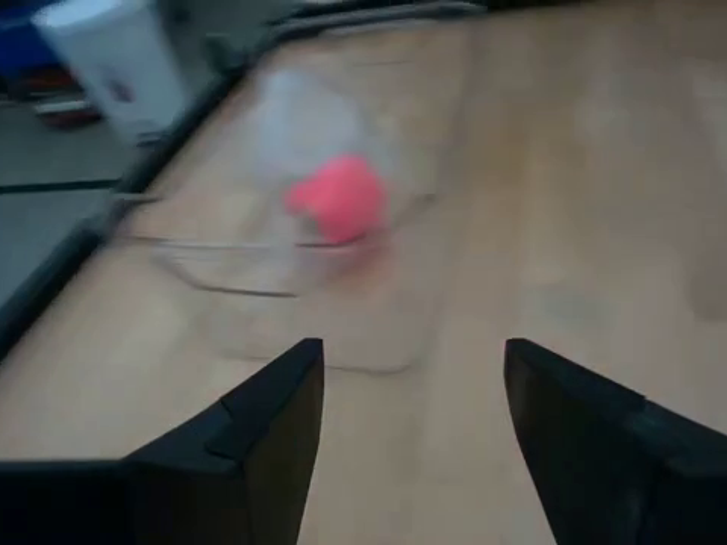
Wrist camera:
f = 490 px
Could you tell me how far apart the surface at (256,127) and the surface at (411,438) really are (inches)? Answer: 15.4 in
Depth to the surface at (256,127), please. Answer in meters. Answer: 0.524 m
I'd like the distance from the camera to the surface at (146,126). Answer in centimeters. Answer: 229.1 cm
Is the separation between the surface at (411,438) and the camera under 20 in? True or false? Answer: true
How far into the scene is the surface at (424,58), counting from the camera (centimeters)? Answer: 55.5 cm
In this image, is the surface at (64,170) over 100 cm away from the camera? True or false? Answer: true
